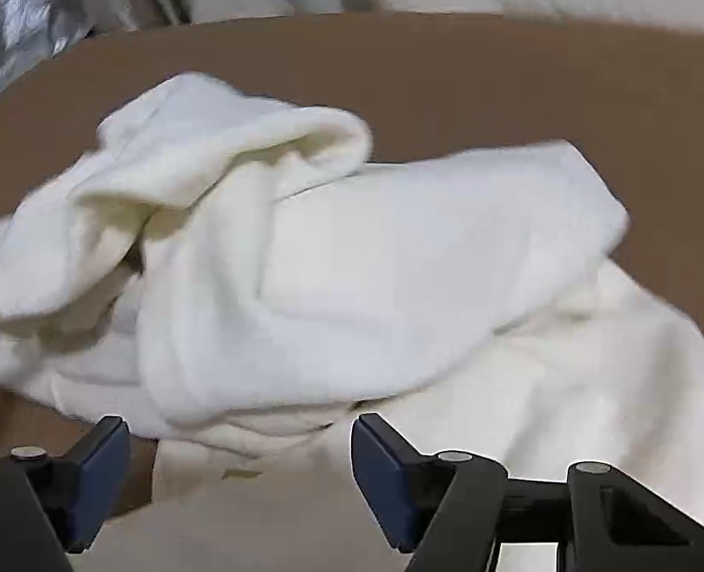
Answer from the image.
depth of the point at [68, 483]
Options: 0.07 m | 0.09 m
0.09 m
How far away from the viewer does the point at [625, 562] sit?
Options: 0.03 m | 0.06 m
0.06 m
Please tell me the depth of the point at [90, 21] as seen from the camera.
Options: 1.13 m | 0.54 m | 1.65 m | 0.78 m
1.13 m
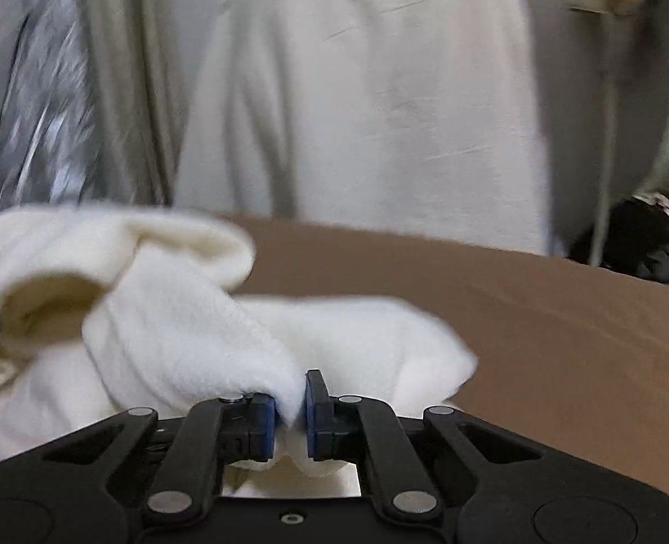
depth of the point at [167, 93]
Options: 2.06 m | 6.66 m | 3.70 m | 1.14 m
1.14 m
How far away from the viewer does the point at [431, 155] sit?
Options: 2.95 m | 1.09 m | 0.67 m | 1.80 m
0.67 m
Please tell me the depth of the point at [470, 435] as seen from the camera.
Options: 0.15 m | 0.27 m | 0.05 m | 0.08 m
0.08 m
